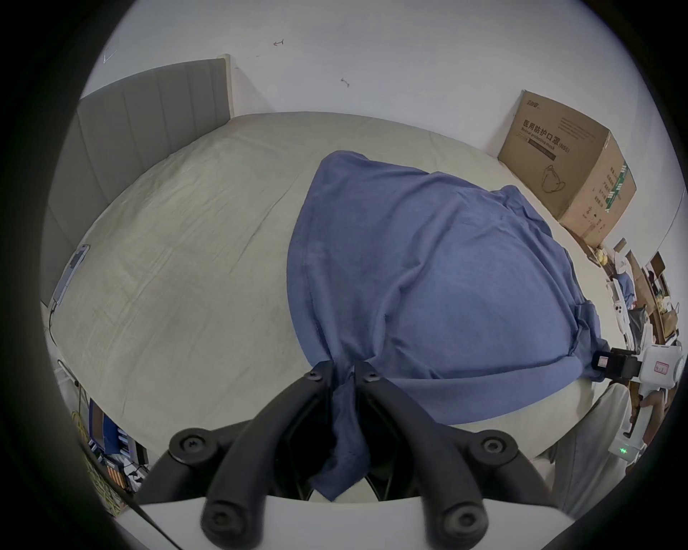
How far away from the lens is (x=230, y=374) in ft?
0.467

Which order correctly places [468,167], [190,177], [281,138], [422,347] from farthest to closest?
[468,167]
[281,138]
[190,177]
[422,347]

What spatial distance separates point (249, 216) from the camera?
25.7 cm

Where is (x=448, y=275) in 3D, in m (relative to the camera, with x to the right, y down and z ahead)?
(0.121, -0.001, 0.218)

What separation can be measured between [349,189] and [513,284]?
291 millimetres

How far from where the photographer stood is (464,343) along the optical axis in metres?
0.175

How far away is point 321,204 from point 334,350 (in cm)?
20.5

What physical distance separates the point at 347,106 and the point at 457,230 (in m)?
0.915

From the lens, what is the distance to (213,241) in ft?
0.736

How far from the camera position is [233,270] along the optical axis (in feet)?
0.667

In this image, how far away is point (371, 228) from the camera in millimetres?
257

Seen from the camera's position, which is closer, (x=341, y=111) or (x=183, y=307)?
(x=183, y=307)

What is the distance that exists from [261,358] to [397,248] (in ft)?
0.609

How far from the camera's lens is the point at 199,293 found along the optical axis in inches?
7.15

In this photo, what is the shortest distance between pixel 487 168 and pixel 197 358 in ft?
3.120

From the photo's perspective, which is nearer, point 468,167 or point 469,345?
point 469,345

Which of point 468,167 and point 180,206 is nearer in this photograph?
point 180,206

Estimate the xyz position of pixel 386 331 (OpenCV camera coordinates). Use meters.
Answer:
(0.037, 0.049, 0.172)

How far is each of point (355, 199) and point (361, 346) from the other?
0.715 ft

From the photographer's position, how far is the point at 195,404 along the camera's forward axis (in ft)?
0.393

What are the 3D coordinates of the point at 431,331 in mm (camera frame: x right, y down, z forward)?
(84, 54, 178)

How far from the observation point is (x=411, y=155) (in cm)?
46.9

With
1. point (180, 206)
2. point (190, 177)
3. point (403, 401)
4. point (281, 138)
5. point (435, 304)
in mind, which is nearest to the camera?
point (403, 401)
